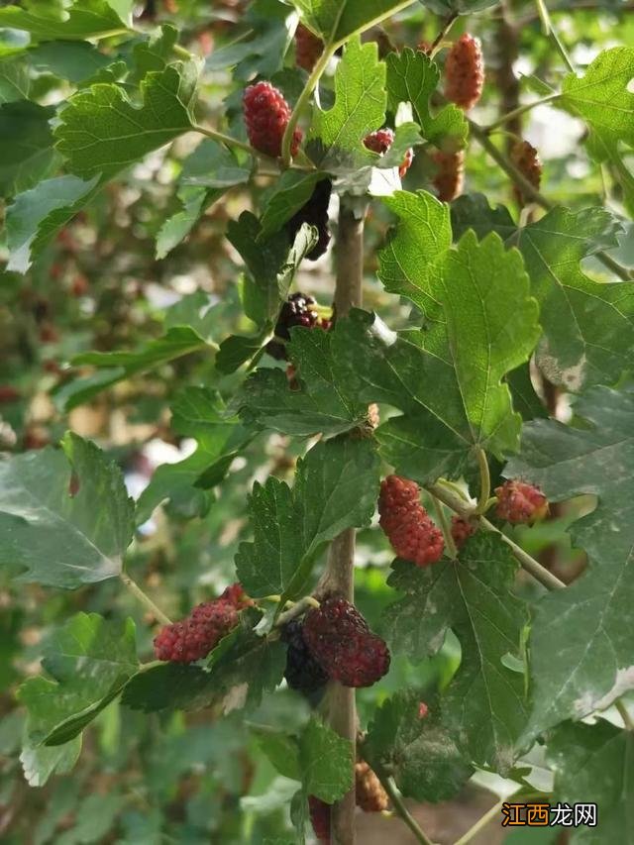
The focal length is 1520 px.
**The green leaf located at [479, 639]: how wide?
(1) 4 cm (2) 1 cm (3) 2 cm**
1

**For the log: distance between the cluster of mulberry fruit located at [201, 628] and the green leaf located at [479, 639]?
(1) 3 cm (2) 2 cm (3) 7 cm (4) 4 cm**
3

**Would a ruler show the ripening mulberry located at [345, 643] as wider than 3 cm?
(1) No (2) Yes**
1

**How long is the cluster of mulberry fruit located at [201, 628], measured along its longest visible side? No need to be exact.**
3 cm.

